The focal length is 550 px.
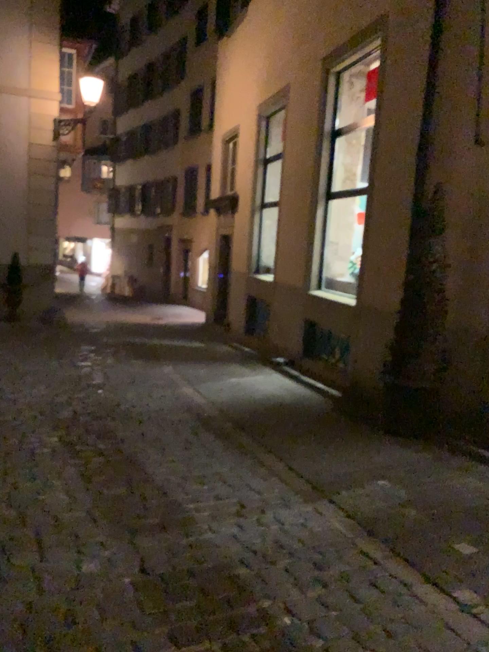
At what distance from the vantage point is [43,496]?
3090 millimetres

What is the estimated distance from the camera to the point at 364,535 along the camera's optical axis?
2992mm

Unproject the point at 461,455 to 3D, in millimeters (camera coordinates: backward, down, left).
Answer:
(-4238, 1064, -1689)

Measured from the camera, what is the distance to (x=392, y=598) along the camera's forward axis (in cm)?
242

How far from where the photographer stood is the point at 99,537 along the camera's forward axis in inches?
107

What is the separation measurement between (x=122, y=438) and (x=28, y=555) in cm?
181

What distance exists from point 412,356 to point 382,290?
2.19ft

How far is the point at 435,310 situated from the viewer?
4.73 meters

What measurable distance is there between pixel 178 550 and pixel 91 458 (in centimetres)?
133

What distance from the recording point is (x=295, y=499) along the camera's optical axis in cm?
343

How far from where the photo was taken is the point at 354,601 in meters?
2.38

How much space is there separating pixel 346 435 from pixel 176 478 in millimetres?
1761

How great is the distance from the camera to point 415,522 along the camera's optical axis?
3156 millimetres

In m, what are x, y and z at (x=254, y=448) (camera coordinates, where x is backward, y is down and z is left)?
(-4.36, 1.03, -0.09)

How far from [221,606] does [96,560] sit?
641 millimetres

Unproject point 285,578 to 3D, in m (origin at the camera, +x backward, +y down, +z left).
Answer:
(-2.51, 1.19, -0.19)

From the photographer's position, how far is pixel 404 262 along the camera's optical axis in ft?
15.7
